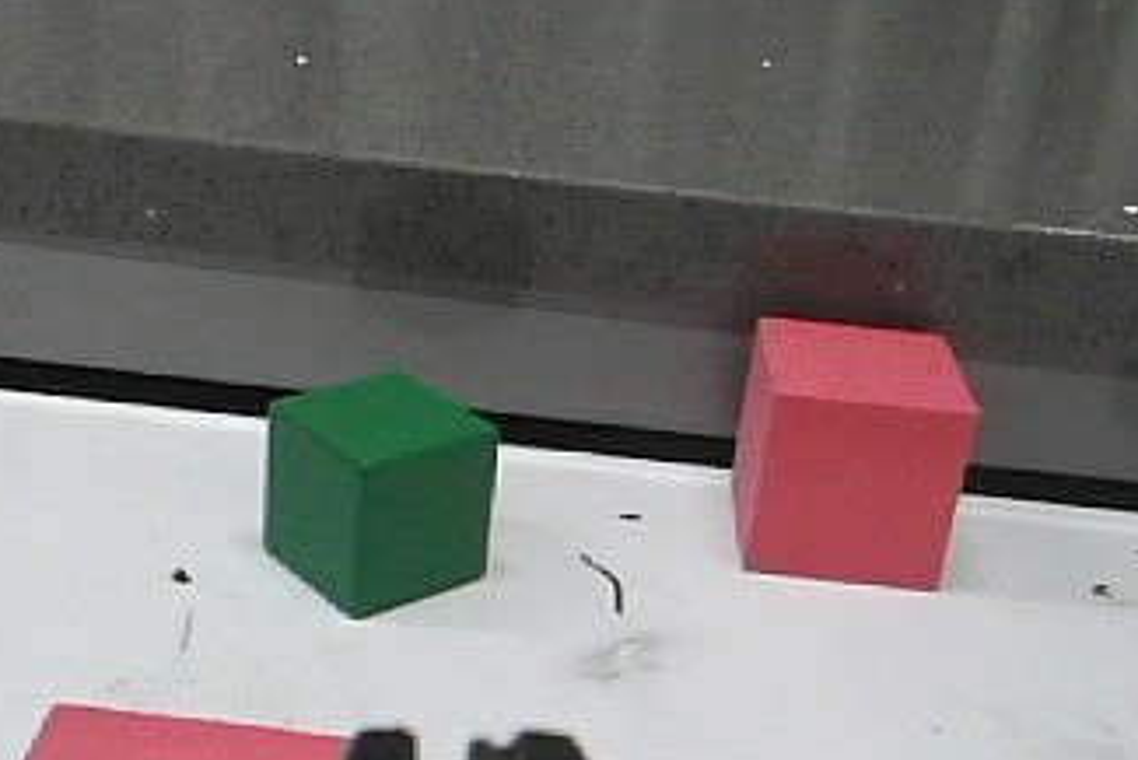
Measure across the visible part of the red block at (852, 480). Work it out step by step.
Physical span ≈ 8.0 cm
Edges: (841, 580), (869, 330)
Span in pixels = sqrt((869 - 841)^2 + (580 - 330)^2) = 252 px
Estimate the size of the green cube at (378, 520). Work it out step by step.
Physical span ≈ 6.9 cm
Edges: (374, 612), (385, 377)
Span in pixels = sqrt((385 - 374)^2 + (612 - 377)^2) = 235 px
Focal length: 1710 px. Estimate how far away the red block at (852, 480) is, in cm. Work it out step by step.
Distance = focal length * physical span / span in pixels = 1710 * 8.0 / 252 = 54.3 cm
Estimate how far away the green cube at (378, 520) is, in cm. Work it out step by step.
Distance = focal length * physical span / span in pixels = 1710 * 6.9 / 235 = 50.2 cm
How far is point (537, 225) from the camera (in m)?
0.557
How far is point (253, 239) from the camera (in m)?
0.569
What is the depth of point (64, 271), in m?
0.580
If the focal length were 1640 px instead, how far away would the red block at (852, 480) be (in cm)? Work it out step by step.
Distance = focal length * physical span / span in pixels = 1640 * 8.0 / 252 = 52.1 cm
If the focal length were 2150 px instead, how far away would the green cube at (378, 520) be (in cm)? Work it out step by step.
Distance = focal length * physical span / span in pixels = 2150 * 6.9 / 235 = 63.1 cm
